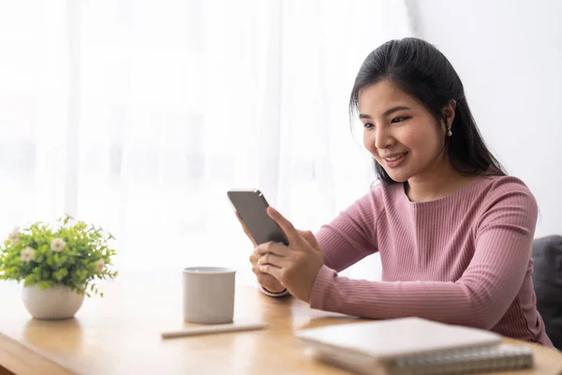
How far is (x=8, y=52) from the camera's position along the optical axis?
1.96m

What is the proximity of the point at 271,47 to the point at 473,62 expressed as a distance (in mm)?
779

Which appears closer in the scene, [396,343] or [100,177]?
[396,343]

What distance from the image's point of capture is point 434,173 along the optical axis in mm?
1575

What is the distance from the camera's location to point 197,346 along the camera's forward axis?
96 centimetres

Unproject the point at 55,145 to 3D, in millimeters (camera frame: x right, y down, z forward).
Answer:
(-668, -124, 2041)

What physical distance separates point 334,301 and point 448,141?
61cm

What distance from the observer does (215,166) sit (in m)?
2.40

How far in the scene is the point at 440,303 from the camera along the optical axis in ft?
3.67

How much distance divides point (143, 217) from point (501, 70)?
54.7 inches

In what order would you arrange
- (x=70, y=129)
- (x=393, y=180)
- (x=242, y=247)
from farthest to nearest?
1. (x=242, y=247)
2. (x=70, y=129)
3. (x=393, y=180)

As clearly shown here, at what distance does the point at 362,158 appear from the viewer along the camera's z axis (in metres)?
2.83

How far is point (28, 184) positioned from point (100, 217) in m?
0.24

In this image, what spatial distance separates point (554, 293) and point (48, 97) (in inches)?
58.5

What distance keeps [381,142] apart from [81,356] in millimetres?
835

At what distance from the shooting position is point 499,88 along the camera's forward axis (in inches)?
99.7

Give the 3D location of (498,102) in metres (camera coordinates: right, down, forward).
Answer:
(0.80, -0.31, 2.53)

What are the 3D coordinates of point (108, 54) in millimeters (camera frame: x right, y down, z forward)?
(-538, -412, 2141)

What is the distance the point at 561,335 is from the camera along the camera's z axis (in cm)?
163

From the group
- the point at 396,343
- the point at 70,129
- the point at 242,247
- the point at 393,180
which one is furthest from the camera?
the point at 242,247

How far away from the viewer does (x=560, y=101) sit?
232 cm

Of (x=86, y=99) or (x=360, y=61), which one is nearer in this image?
(x=86, y=99)
